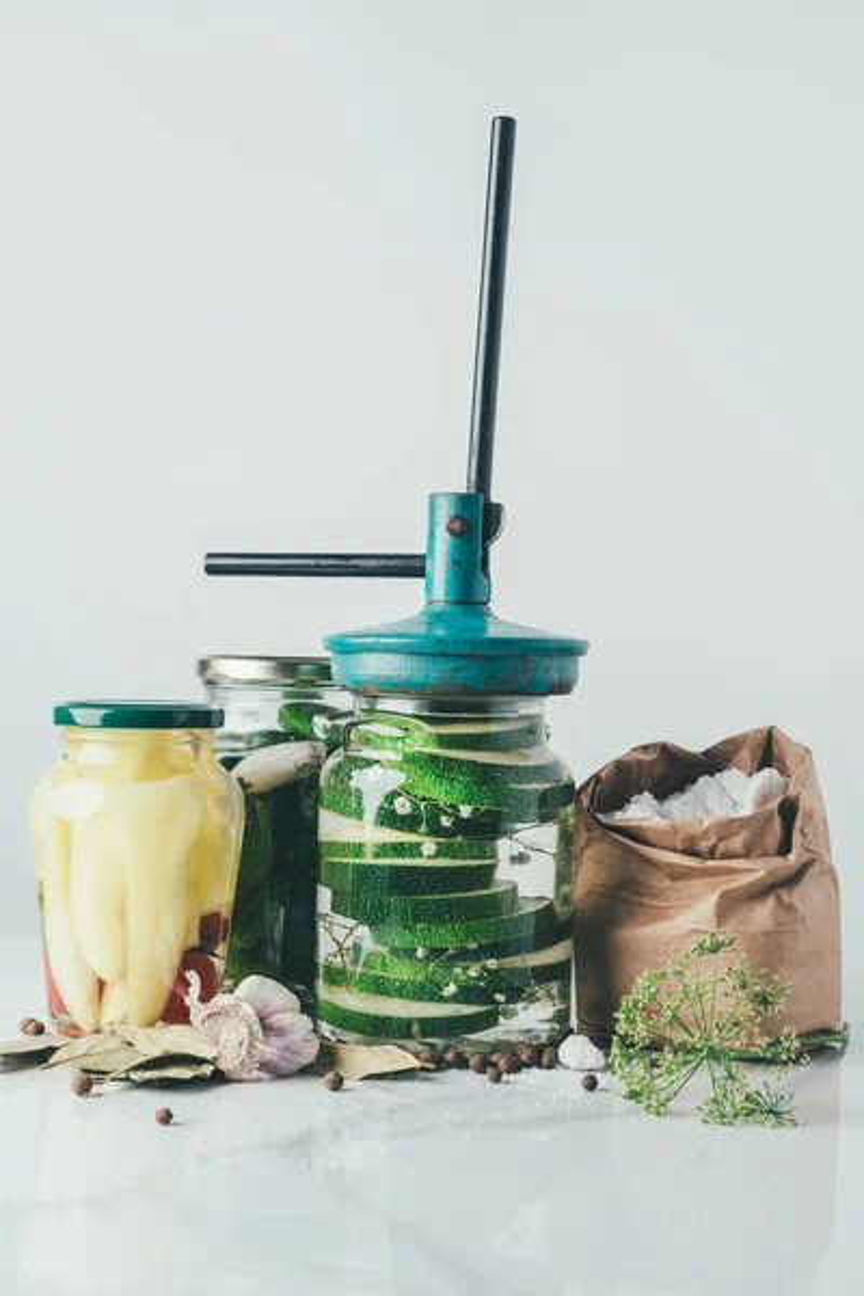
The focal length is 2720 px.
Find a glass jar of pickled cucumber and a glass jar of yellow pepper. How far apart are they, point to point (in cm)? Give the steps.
Glass jar of pickled cucumber: at (277, 804), depth ≈ 119.5 cm
Glass jar of yellow pepper: at (135, 862), depth ≈ 111.3 cm
Difference across the image ≈ 5.7 cm
Depth difference = 119.5 - 111.3 = 8.2 cm
Distance = √(difference across the image² + depth difference²) = √(5.7² + 8.2²) = 10.0 cm
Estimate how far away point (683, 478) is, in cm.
152.8
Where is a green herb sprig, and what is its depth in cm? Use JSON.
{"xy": [705, 1035], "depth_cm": 108.5}
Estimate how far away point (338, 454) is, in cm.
155.1
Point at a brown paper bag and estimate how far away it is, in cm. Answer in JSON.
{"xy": [707, 880], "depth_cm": 115.0}
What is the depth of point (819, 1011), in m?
1.16
